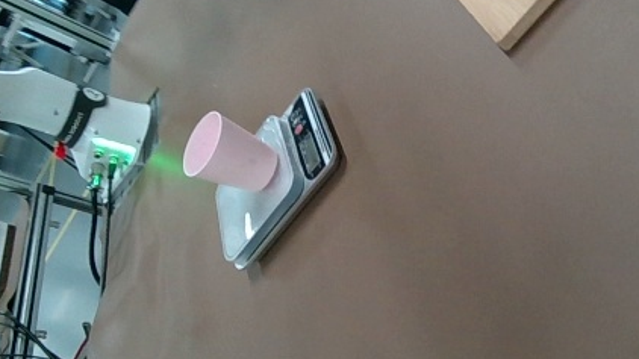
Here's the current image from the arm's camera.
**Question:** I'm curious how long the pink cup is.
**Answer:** 0.103 m.

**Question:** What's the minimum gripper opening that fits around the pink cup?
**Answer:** 0.065 m.

